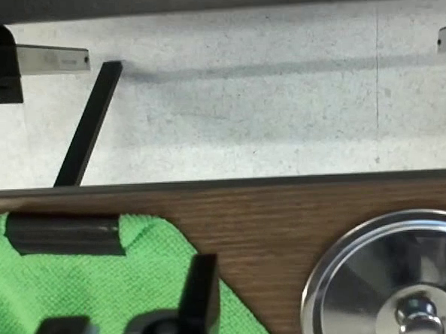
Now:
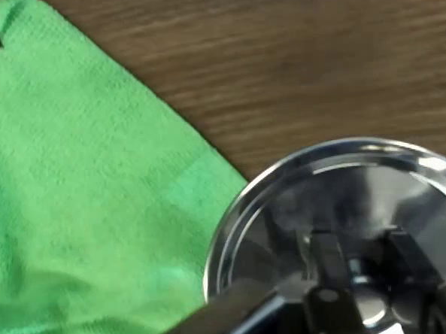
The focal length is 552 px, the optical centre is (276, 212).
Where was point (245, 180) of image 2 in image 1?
out of view
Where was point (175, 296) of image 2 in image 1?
out of view
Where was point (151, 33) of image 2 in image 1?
[262, 263]
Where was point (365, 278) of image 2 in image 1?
moved
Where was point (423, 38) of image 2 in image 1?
out of view
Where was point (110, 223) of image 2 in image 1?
out of view
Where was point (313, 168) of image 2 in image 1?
out of view
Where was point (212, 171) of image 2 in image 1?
out of view
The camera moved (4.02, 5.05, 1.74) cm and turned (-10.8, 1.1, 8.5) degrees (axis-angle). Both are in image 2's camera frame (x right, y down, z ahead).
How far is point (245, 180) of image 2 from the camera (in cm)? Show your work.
Match in image 1: out of view, so can't triangulate
Depth ≈ 24.9 cm
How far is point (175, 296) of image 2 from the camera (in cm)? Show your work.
Match in image 1: out of view, so can't triangulate
Depth ≈ 26.6 cm
